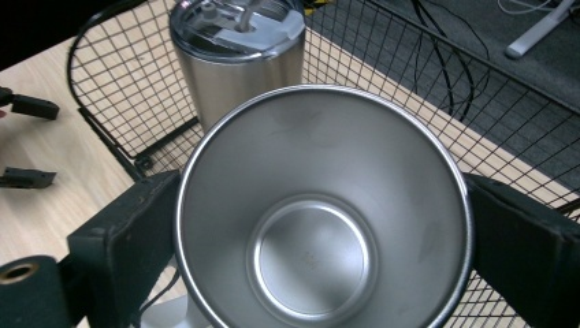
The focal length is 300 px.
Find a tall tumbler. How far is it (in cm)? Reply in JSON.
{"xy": [238, 37], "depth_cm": 17.9}
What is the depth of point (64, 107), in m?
0.374
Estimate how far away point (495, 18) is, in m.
1.454
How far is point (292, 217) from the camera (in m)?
0.118
